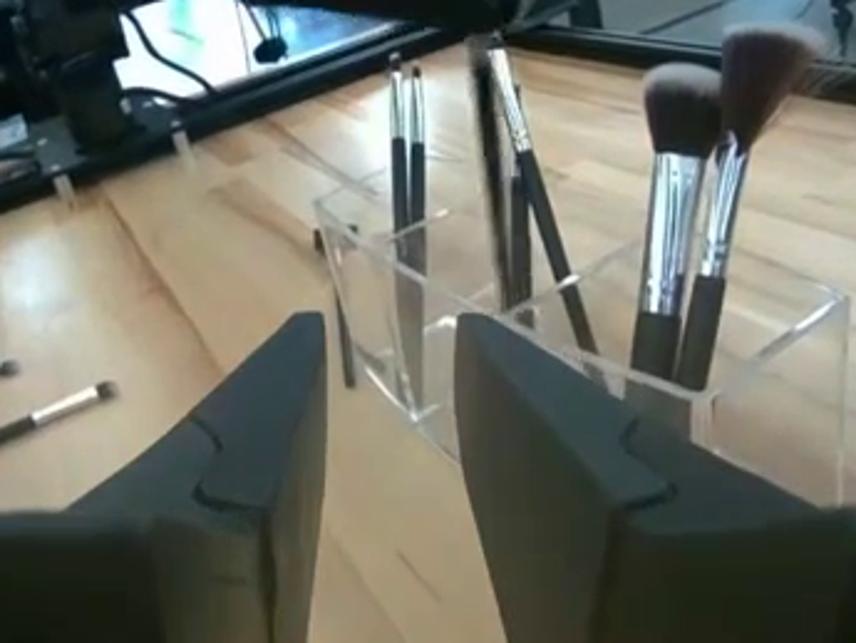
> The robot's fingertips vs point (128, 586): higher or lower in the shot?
higher
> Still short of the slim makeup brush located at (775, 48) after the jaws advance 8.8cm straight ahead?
yep
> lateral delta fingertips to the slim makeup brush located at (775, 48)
right by 10.9cm
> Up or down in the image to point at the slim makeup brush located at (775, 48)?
up
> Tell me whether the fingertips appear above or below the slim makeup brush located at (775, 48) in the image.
below
